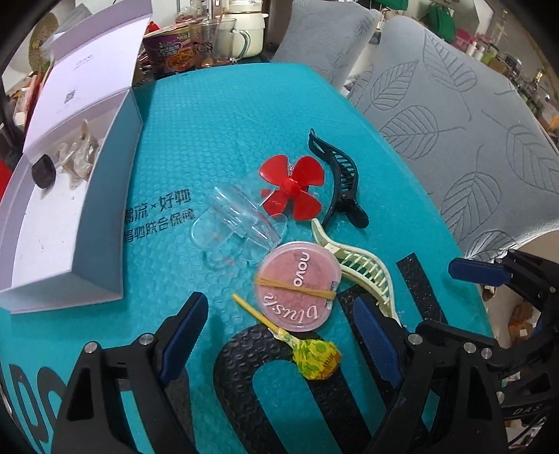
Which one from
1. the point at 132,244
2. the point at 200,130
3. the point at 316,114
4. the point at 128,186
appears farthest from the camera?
the point at 316,114

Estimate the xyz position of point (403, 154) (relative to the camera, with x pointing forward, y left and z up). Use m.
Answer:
(0.291, -0.206, 0.135)

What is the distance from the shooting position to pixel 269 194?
0.517ft

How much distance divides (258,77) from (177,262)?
286 mm

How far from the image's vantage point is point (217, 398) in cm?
10.4

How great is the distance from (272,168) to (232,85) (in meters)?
0.20

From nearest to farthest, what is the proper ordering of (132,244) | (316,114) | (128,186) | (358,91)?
(132,244) < (128,186) < (316,114) < (358,91)

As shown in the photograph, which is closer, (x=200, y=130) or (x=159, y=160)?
(x=159, y=160)

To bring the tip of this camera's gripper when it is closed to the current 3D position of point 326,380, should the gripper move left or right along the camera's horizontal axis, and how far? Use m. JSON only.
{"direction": "right", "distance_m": 0.033}

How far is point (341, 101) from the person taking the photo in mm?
246

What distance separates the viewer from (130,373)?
0.161 ft

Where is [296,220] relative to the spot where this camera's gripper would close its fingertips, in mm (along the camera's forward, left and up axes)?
(34, -14, 47)

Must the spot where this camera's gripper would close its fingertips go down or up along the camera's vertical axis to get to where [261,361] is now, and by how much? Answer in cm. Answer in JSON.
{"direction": "down", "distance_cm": 4.5}

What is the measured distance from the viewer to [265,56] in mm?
369

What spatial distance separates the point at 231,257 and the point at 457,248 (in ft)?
0.71

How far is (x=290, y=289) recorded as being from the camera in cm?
12.5

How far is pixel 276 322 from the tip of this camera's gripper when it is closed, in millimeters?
19

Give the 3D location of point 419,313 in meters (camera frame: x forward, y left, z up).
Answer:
(0.139, -0.116, -0.063)

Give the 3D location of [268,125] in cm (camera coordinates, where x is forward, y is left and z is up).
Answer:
(21.3, 1.1, 12.2)

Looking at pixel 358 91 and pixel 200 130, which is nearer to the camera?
pixel 200 130

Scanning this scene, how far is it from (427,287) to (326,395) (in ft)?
0.40

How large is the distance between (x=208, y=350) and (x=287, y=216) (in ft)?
0.37

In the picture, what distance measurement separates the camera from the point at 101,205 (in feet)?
0.38

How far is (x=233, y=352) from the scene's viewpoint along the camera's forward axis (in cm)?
12.0

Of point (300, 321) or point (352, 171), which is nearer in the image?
point (300, 321)

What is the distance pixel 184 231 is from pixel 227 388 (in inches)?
4.61

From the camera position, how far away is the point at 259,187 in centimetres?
17.0
